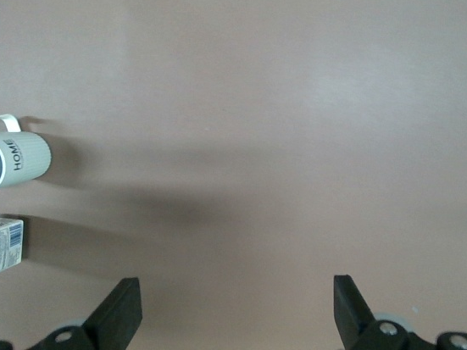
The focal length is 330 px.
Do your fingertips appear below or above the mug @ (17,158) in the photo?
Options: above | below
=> below
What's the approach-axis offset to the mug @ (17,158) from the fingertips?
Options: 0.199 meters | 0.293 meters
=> 0.293 meters
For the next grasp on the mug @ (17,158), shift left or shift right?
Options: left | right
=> left
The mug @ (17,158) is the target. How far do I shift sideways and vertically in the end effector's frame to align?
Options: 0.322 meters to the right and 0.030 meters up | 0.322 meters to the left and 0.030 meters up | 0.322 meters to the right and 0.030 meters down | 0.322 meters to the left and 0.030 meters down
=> 0.322 meters to the left and 0.030 meters up
